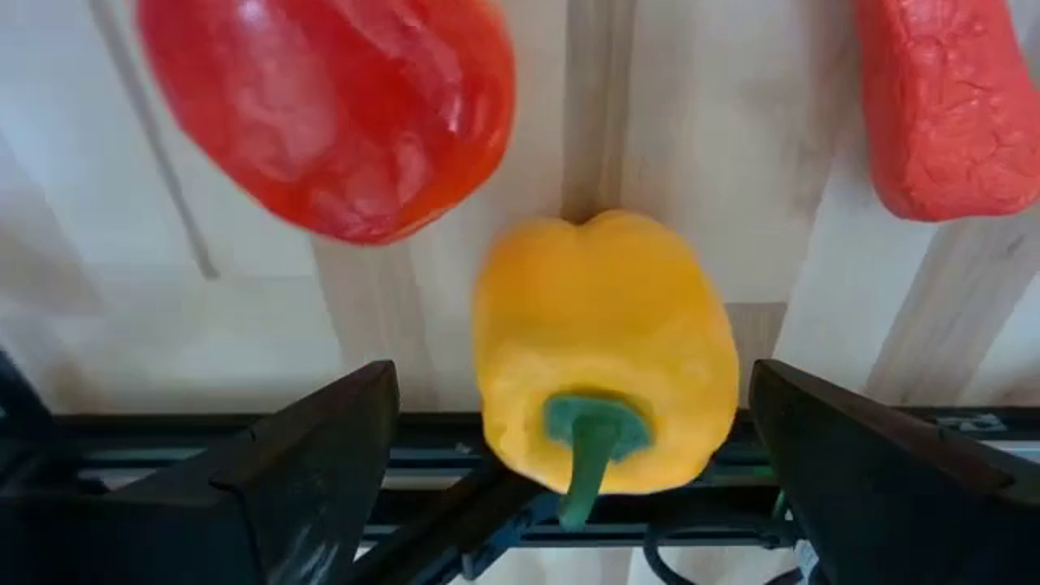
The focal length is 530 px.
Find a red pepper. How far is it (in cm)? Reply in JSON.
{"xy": [342, 96], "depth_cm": 10.3}
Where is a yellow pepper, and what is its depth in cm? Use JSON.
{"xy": [605, 338], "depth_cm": 11.6}
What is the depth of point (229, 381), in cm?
22.3
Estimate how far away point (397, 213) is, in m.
0.12
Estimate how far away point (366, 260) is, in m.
0.19
